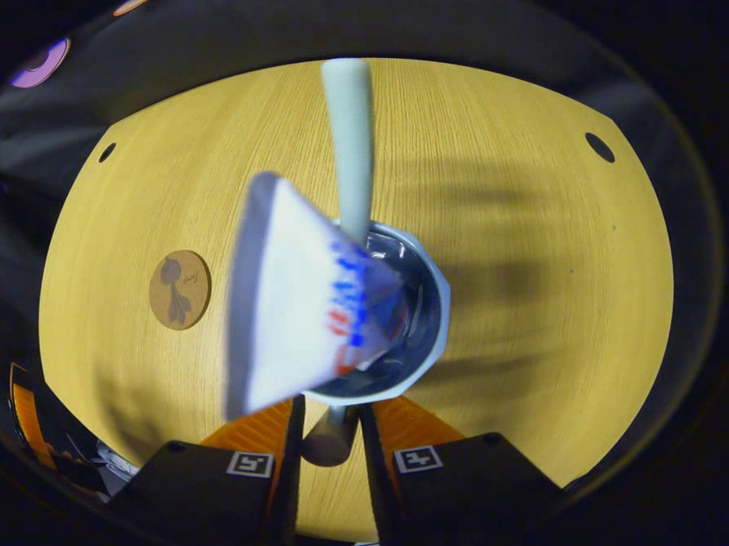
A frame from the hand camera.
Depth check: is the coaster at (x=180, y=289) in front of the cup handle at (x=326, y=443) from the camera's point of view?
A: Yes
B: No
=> B
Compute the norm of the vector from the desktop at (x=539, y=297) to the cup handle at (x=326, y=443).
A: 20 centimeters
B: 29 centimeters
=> A
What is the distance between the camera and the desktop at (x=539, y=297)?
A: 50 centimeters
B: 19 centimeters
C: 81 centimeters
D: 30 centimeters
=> B
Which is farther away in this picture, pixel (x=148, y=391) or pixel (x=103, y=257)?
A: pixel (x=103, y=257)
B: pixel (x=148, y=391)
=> A
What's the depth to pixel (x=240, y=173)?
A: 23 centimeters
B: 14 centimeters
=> A
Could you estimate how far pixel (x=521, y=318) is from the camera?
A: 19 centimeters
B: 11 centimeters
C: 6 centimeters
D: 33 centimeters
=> A
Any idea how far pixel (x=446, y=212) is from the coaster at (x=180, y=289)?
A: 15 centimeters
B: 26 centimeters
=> B
